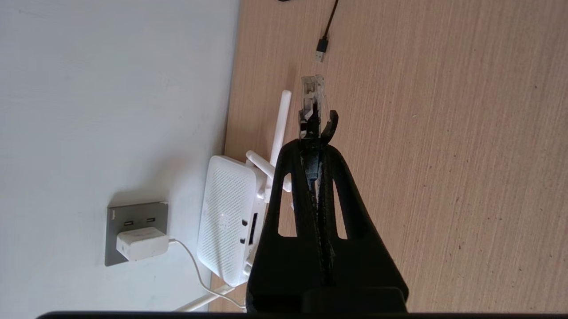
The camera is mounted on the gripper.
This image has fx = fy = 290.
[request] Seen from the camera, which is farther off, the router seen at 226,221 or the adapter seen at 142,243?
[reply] Looks like the router.
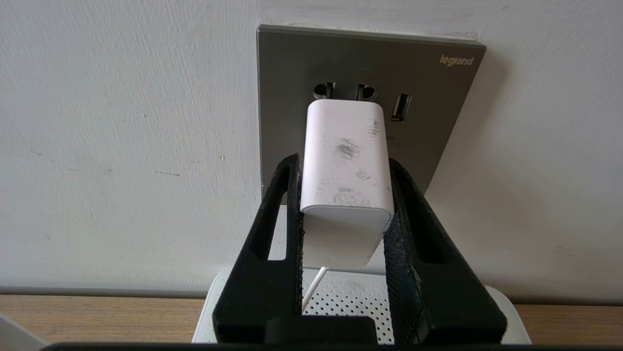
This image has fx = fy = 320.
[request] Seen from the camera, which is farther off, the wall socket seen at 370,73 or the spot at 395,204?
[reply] Looks like the wall socket seen at 370,73.
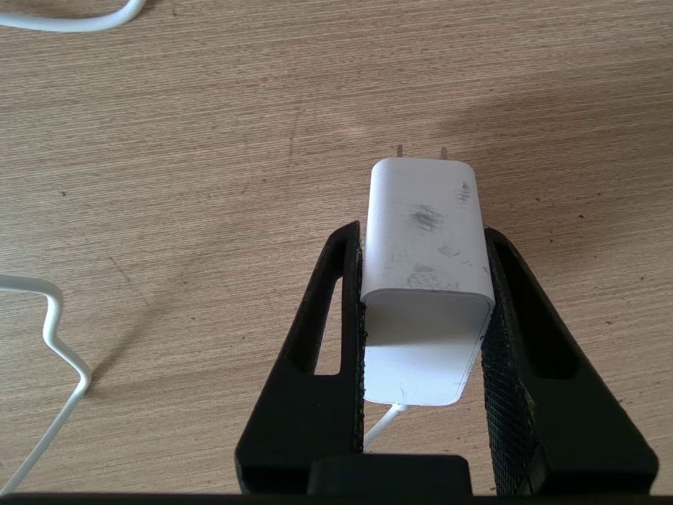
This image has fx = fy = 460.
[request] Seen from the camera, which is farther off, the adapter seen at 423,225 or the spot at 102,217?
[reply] Looks like the spot at 102,217.
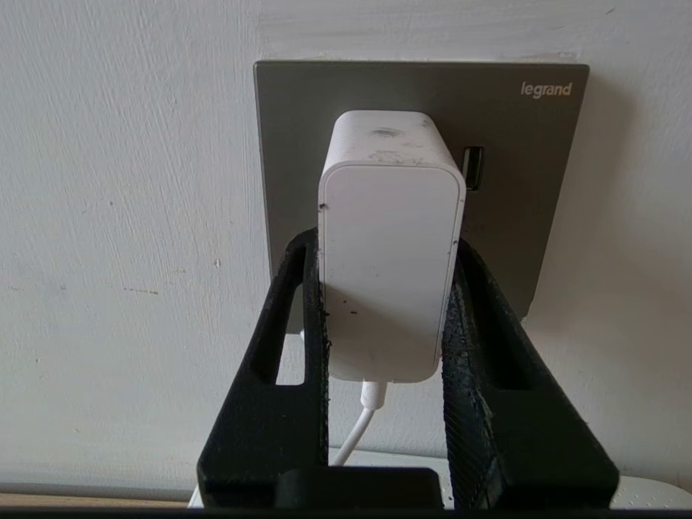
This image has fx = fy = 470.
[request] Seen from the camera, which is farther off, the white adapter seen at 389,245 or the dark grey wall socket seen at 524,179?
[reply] Looks like the dark grey wall socket.
